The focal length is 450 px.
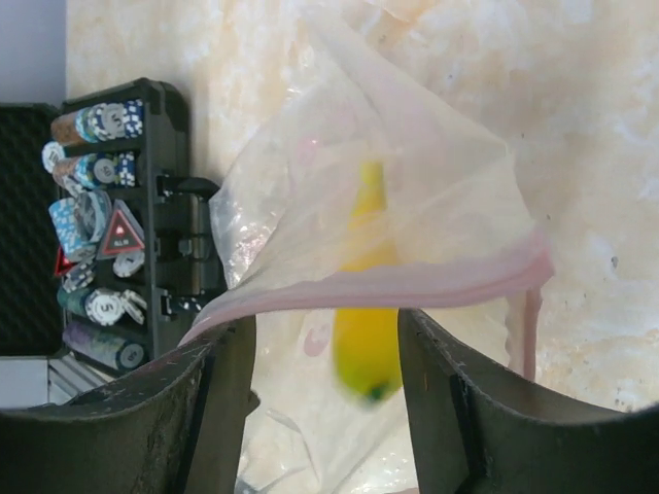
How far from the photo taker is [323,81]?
37.2 centimetres

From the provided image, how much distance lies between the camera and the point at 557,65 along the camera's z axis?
0.264 metres

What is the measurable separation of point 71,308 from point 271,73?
0.381 metres

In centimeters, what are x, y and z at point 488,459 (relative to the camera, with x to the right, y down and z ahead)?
(2.3, 3.1, 6.4)

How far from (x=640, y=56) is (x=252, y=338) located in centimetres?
25.7

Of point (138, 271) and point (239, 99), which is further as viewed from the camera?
point (138, 271)

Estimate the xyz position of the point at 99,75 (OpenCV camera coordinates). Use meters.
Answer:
(-0.309, -0.230, 0.601)

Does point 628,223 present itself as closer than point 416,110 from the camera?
Yes

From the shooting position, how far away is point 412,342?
0.399 ft

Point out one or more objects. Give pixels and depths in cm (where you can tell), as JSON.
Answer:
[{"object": "zipper", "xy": [417, 280]}, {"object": "bag", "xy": [417, 175], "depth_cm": 32.2}, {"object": "banana", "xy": [366, 329]}]

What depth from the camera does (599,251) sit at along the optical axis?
0.257 meters

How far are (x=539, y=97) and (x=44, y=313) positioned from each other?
629mm

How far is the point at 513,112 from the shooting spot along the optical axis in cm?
28.1

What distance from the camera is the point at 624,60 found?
0.797ft

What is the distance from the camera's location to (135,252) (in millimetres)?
482

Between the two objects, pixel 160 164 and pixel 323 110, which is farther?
pixel 160 164

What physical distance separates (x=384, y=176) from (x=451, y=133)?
6.1 cm

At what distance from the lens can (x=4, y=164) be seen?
22.53 inches
